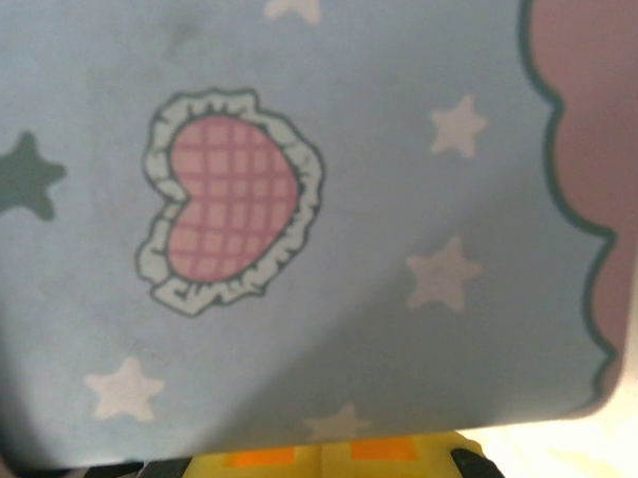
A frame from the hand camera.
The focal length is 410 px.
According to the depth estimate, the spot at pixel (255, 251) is 4.7 centimeters from the camera.
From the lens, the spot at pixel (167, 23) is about 4.2 centimeters away.
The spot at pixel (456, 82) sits 4.4 centimeters from the camera.
